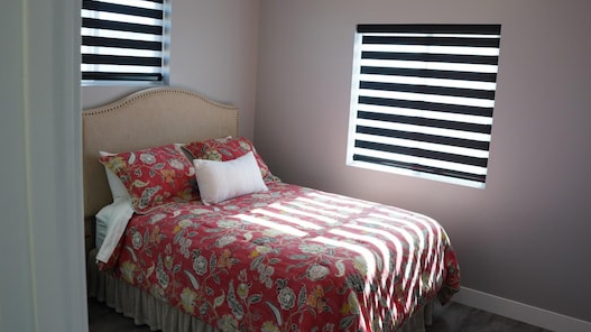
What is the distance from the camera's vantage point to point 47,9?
1.37 feet

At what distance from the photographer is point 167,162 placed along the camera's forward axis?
337cm

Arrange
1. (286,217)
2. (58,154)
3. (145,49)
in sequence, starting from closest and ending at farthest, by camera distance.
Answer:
1. (58,154)
2. (286,217)
3. (145,49)

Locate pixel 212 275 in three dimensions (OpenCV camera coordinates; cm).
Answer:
(-41, 53, 262)

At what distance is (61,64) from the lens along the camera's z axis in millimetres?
435

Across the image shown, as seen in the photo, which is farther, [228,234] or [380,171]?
[380,171]

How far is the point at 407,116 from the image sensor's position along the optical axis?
3.83 m

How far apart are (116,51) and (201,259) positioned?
67.1 inches

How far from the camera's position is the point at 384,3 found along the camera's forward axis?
3.75 meters

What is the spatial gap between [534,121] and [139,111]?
2.52 metres

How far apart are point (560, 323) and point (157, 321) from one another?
7.91 ft

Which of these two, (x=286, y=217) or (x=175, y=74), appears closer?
(x=286, y=217)

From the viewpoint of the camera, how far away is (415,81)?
379cm

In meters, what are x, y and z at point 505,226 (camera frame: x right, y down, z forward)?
(1.34, 0.38, 3.45)

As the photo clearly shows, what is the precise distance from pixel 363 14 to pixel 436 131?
1.00 m

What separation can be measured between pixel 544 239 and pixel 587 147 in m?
0.61

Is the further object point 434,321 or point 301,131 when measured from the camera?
point 301,131

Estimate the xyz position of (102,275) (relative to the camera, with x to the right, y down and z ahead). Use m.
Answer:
(-1.18, 0.67, 3.27)

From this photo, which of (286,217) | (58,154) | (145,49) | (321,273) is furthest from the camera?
(145,49)

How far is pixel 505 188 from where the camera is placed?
343 centimetres

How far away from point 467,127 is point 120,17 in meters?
2.43

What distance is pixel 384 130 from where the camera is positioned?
394 centimetres

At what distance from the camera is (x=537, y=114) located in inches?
129
